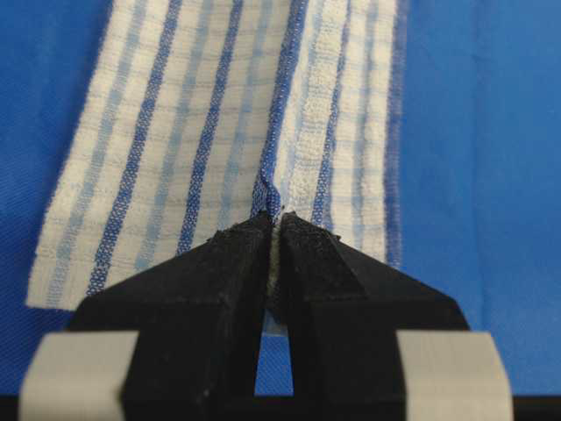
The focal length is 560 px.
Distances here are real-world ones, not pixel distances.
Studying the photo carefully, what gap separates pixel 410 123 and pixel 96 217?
13.9 cm

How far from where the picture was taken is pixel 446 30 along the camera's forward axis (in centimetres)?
25.9

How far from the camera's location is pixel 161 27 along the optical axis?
239 mm

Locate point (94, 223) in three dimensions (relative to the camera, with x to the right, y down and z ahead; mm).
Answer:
(-65, 6, 207)

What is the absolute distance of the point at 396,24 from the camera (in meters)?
0.25

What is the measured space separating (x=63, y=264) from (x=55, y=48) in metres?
0.09

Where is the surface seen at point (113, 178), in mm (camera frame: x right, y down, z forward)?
(-61, -11, 215)

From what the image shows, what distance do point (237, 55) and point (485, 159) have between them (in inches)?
4.70

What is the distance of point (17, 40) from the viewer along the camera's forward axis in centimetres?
22.4

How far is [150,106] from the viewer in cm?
23.0

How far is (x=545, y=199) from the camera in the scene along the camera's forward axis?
0.25 metres

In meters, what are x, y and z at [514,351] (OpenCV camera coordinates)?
(0.099, 0.059, 0.225)

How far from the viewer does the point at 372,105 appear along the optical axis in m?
0.25

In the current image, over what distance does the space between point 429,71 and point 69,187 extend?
0.16 m

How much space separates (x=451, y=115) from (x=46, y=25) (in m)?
0.18

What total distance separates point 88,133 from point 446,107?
0.510ft

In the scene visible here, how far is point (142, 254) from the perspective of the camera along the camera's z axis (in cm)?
20.5

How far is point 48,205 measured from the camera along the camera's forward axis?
0.21 m
